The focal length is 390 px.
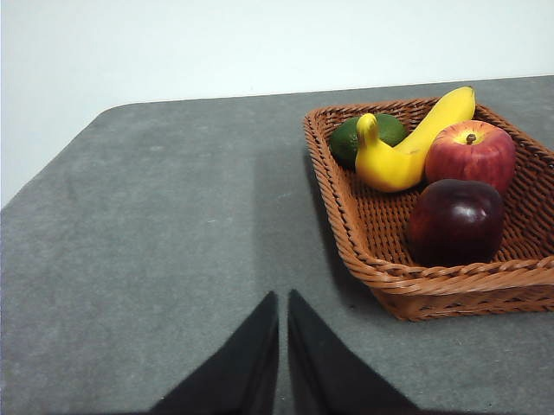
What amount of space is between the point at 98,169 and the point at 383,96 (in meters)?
0.461

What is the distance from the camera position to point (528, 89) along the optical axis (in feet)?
2.165

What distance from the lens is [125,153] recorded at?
1.699 feet

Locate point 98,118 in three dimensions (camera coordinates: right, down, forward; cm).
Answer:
(-30.5, -14.7, 65.1)

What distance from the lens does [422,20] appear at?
0.665 m

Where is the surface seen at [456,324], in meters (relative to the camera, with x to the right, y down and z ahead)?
(0.113, 0.076, 0.258)

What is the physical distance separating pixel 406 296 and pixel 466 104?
24.8 centimetres

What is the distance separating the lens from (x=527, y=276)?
0.209 meters

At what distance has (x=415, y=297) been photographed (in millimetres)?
229

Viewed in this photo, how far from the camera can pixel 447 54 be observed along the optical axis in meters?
0.698

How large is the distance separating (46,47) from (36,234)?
0.429 m

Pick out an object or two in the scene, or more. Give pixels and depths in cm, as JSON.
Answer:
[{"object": "brown wicker basket", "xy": [363, 251], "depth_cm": 22.7}, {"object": "glossy dark-maroon plum", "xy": [456, 221], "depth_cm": 25.3}]

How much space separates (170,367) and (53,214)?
0.790ft

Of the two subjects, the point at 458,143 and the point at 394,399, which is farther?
the point at 458,143

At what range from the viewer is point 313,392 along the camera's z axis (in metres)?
0.079

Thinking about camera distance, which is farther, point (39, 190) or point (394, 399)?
point (39, 190)

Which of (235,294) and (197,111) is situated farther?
(197,111)

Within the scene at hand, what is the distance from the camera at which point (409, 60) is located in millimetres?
700
